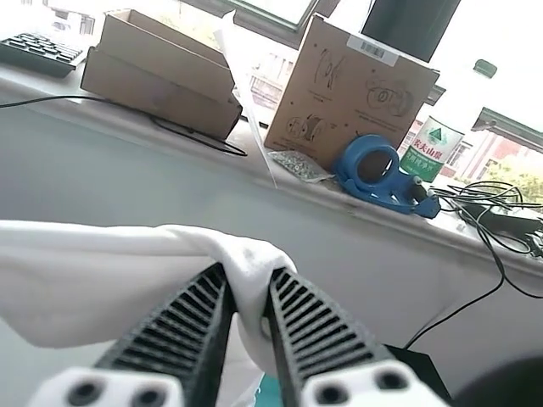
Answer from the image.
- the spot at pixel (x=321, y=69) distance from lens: 0.49m
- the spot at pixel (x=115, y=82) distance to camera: 0.46m
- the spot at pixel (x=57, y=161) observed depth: 0.50m
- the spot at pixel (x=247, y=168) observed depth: 0.50m
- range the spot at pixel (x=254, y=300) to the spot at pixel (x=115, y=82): 0.42m
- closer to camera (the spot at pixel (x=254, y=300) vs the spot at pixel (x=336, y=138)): The spot at pixel (x=254, y=300)
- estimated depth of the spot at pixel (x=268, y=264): 0.13m
